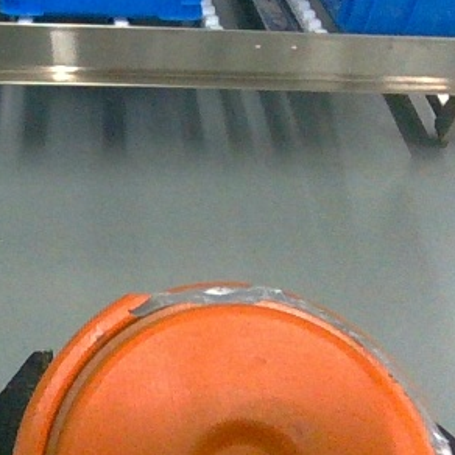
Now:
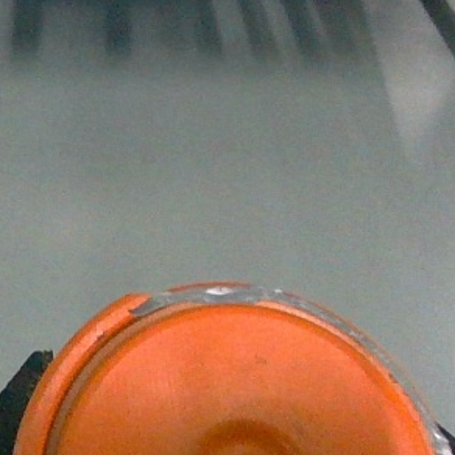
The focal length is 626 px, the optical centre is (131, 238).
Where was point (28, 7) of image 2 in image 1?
[36, 97]
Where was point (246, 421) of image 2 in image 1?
moved
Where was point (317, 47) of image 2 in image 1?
[286, 137]
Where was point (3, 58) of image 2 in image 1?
[15, 150]
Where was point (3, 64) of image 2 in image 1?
[15, 156]
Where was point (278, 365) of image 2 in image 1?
moved
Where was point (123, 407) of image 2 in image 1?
moved
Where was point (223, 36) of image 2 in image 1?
[205, 126]
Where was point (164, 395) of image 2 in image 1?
moved
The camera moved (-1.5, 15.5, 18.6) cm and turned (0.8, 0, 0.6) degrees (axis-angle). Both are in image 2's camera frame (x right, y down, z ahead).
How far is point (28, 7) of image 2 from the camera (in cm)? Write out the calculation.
Same point in image 1: (36, 97)
Lens distortion: small
Corrected for the turn = (36, 97) rotated by (-0.8, 0, -0.6) degrees = (35, 107)
Parallax in y = 107 − 7 = 100 px
Pixels from centre = 107 − 238 = -131 px
Depth = (focal length × move down − pixels from centre × move ahead) ÷ parallax = (626 × 15.5 − (-131) × 18.6) ÷ 100 = (9703 − (-2436.6)) ÷ 100 = 12139.6 ÷ 100 = 121.4 cm
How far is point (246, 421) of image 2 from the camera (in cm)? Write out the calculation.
Same point in image 1: it moved, so can't triangulate
Estimated depth ≈ 6.4 cm
